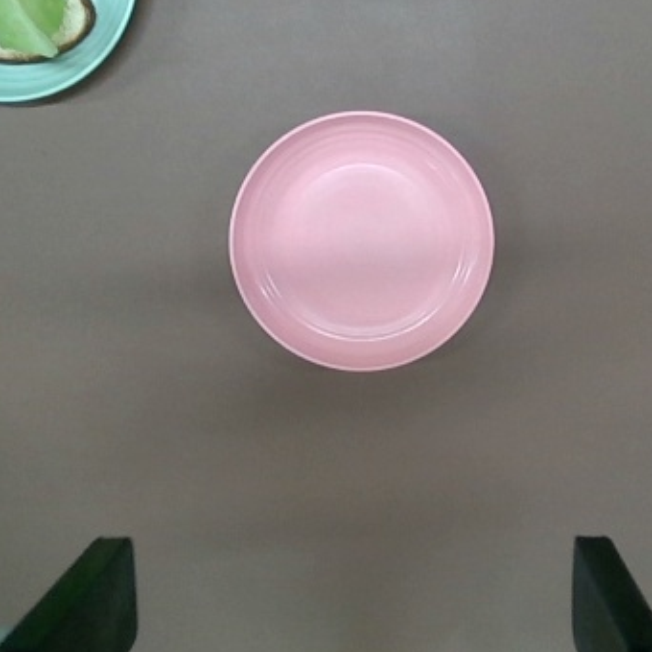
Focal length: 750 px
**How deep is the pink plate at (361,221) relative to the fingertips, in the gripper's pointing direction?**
41.8cm.

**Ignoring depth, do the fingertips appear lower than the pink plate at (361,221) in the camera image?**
Yes.

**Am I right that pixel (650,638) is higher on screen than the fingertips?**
No.

